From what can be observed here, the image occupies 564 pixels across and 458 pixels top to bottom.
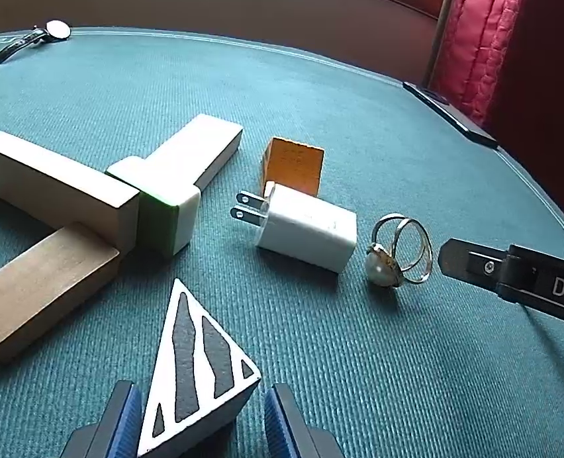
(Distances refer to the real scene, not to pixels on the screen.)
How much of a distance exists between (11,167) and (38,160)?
16 millimetres

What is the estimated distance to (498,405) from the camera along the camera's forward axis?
0.536 ft

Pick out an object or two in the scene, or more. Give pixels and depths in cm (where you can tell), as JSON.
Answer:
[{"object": "white-and-green tile", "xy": [165, 218], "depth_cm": 15.5}, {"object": "white plug charger", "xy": [308, 229], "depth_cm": 18.1}, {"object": "pearl", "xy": [393, 251]}, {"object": "wristwatch", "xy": [34, 39], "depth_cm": 34.0}, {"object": "orange wedge", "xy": [291, 165], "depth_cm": 22.0}]

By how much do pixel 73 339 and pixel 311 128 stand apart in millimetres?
249

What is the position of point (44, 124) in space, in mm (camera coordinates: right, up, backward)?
(-152, 75, -231)

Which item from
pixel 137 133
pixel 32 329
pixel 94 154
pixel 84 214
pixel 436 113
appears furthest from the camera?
pixel 436 113

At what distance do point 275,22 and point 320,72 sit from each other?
263 millimetres

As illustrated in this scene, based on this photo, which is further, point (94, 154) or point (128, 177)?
point (94, 154)

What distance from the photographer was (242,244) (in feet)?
0.62

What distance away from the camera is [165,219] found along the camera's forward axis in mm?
155

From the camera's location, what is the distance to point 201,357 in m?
0.11

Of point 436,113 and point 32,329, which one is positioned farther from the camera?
point 436,113

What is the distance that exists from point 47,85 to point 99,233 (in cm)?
21.2

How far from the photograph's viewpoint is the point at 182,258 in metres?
0.17

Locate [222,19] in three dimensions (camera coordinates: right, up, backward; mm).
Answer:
(-85, 368, -641)

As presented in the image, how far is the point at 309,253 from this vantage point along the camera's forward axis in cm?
18.6

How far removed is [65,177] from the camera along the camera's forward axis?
0.14 m

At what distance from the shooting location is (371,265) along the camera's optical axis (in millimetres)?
193
